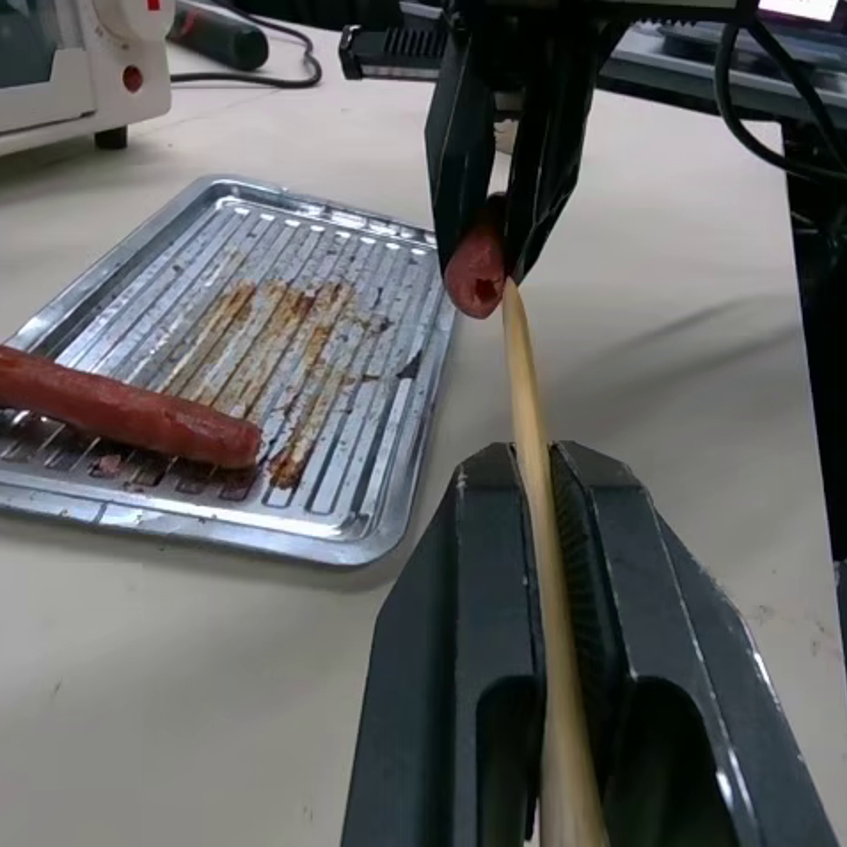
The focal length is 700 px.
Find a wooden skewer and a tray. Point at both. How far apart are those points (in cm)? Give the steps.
Wooden skewer: pixel (572, 821), depth: about 6.2 cm
Tray: pixel (276, 306), depth: about 28.6 cm
Difference in the image plane: about 12.5 cm
Depth difference = 28.6 - 6.2 = 22.4 cm
Total distance = sqrt(difference in the image plane^2 + depth difference^2) = sqrt(12.5^2 + 22.4^2) = 25.7 cm
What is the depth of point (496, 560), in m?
0.069
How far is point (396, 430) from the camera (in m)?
0.234
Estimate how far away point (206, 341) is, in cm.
25.8
